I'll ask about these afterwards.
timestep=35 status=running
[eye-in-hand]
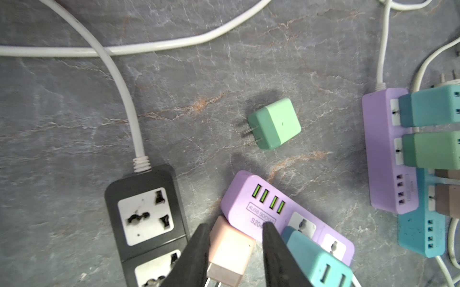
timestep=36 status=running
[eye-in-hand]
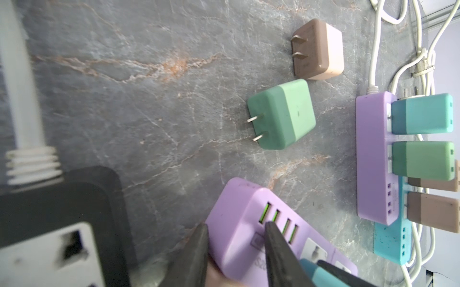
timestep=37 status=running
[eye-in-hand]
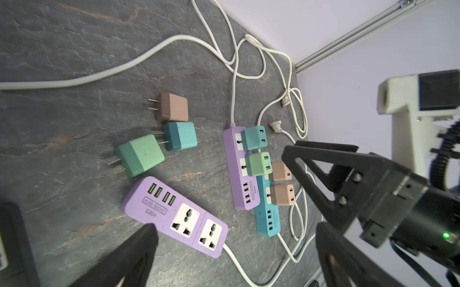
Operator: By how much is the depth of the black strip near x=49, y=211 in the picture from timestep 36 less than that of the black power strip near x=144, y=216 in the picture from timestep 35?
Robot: 0.076 m
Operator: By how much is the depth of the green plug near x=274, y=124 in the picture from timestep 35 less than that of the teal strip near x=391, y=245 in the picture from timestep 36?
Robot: 0.070 m
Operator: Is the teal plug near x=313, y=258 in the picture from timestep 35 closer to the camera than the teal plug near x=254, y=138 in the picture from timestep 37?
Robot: yes
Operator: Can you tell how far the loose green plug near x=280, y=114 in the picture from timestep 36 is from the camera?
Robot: 0.111 m
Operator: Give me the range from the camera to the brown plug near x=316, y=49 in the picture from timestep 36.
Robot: 0.138 m
